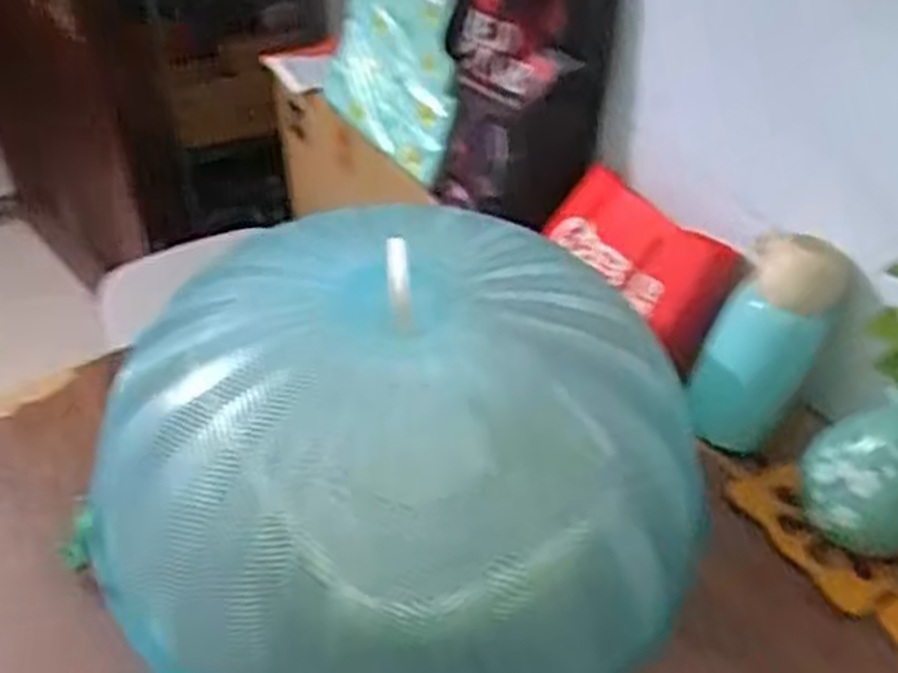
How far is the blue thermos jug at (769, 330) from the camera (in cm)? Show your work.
Endpoints: (822, 240), (710, 444)
Physical size ≈ 20.3 cm
Size in the image = √((822 − 710)² + (444 − 240)²) = 233 px
Focal length ≈ 900 px
Depth = focal length × physical size ÷ size in the image = 900 × 20.3 ÷ 233 = 78.4 cm
